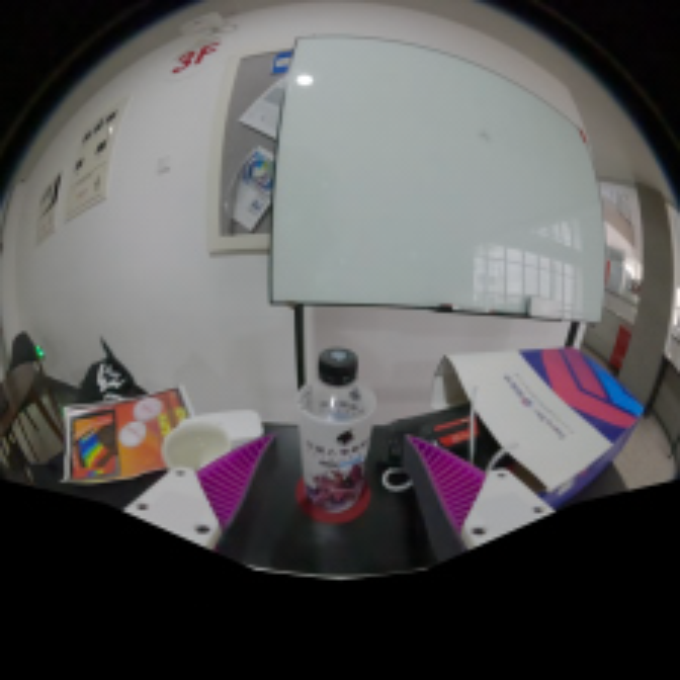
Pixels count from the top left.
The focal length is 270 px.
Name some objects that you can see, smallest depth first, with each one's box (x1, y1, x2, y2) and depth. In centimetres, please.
1. clear plastic bottle: [298, 349, 376, 513], 19.4 cm
2. white cup: [161, 419, 231, 471], 24.7 cm
3. red round coaster: [294, 480, 370, 525], 26.2 cm

